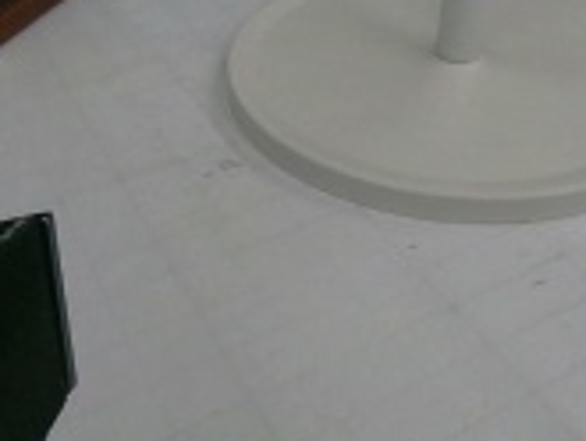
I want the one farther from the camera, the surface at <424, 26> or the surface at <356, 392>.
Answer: The surface at <424, 26>.
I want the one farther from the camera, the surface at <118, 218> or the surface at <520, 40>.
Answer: The surface at <520, 40>.
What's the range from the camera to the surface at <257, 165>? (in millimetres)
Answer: Approx. 304 mm.
